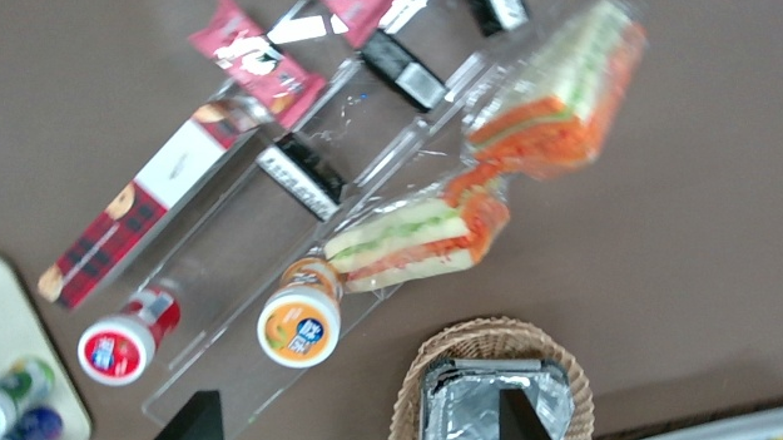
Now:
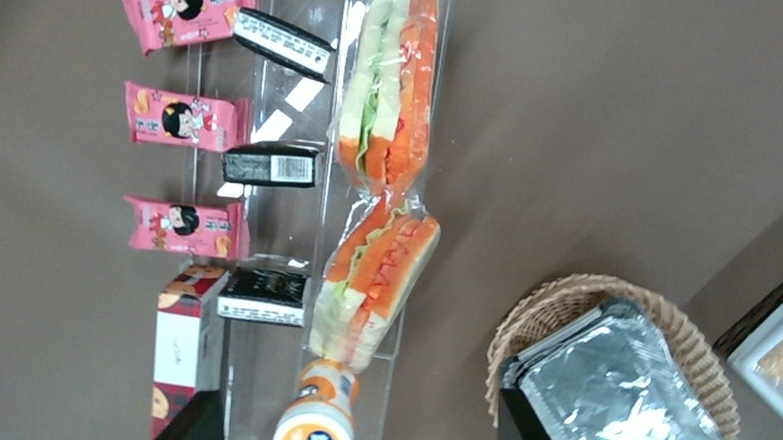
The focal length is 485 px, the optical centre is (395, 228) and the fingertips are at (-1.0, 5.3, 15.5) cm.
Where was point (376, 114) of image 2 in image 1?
[582, 98]
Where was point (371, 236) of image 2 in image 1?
[474, 188]
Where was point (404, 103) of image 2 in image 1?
[599, 104]
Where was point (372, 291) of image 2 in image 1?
[471, 234]
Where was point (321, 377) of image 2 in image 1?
[323, 276]
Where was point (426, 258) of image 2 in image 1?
[497, 235]
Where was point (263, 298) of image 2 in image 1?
[308, 175]
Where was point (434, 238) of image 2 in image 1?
[505, 224]
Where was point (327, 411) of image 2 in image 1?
[332, 309]
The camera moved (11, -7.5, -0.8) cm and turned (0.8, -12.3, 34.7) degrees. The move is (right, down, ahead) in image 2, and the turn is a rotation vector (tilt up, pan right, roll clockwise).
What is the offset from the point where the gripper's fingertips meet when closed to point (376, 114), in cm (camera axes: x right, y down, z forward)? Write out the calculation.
In image 1: (582, 98)
Lens distortion: small
Corrected for the turn = (582, 98) rotated by (-0.8, 12.3, -34.7) degrees = (585, -29)
Disparity in x = 585 - 376 = 209 px
Pixels from centre = 585 - 395 = 190 px
Depth = (focal length * move right - pixels from centre * move ahead) / disparity = (485 * 11 - 190 * (-0.8)) / 209 = (5335 - (-152)) / 209 = 5487 / 209 = 26.3 cm
Right of the camera = (x - centre x) * depth / focal length = (376 - 395) * 26.3 / 485 = -1.0 cm
Down from the camera = (y - centre y) * depth / focal length = (114 - 228) * 26.3 / 485 = -6.2 cm
From the fingertips = (right, down, depth) - fingertips = (-1.0, -6.2, 26.3) - (-1.0, 5.3, 15.5) = (0.0, -11.5, 10.8) cm
Between the fingers? no
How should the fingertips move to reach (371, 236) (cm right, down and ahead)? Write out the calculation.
In image 1: (474, 188)
Lens distortion: small
Corrected for the turn = (474, 188) rotated by (-0.8, 12.3, -34.7) degrees = (542, 121)
Disparity in x = 542 - 371 = 171 px
Pixels from centre = 542 - 395 = 147 px
Depth = (focal length * move right - pixels from centre * move ahead) / disparity = (485 * 11 - 147 * (-0.8)) / 171 = (5335 - (-117.6)) / 171 = 5452.6 / 171 = 31.9 cm
Right of the camera = (x - centre x) * depth / focal length = (371 - 395) * 31.9 / 485 = -1.6 cm
Down from the camera = (y - centre y) * depth / focal length = (236 - 228) * 31.9 / 485 = 0.5 cm
From the fingertips = (right, down, depth) - fingertips = (-1.6, 0.5, 31.9) - (-1.0, 5.3, 15.5) = (-0.6, -4.8, 16.4) cm
Between the fingers? no
